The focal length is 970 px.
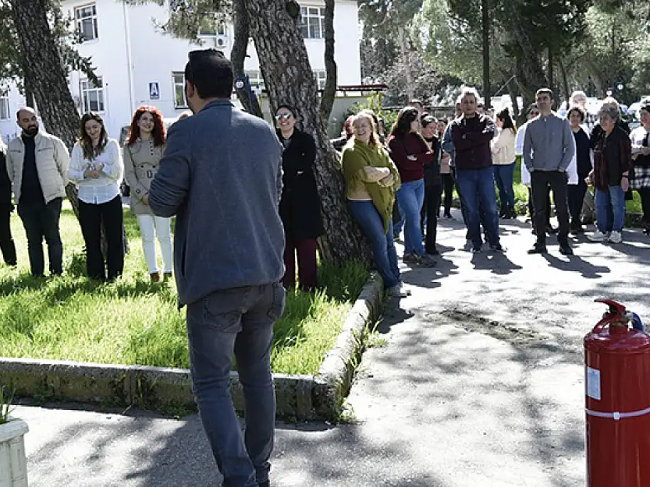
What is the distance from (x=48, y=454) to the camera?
5417 millimetres

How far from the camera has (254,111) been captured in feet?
54.7

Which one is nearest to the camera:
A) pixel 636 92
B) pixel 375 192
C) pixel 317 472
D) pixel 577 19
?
pixel 317 472

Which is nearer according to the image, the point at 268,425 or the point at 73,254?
the point at 268,425

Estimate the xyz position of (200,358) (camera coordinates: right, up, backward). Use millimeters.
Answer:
(-547, -506, -4290)

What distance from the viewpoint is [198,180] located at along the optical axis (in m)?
4.22

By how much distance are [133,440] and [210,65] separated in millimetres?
2379

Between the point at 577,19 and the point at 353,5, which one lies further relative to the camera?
the point at 353,5

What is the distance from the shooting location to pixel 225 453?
426 centimetres

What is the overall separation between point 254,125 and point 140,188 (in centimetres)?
577

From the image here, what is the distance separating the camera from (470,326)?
8311mm

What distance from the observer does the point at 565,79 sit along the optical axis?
141ft

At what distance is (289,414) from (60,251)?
5362 millimetres

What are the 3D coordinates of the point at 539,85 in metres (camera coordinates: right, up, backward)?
(4.81, 3.55, -21.97)

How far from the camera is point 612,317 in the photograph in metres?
3.99

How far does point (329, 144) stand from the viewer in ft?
33.6

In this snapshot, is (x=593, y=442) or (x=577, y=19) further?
(x=577, y=19)

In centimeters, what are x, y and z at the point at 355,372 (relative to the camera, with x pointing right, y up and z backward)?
(21, -91, -689)

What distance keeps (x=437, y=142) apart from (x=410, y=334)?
5.60 metres

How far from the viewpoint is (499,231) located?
1447 cm

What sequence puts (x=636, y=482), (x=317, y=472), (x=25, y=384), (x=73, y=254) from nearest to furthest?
(x=636, y=482) < (x=317, y=472) < (x=25, y=384) < (x=73, y=254)

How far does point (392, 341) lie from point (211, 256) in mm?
3896

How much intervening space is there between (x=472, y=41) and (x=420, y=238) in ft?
117
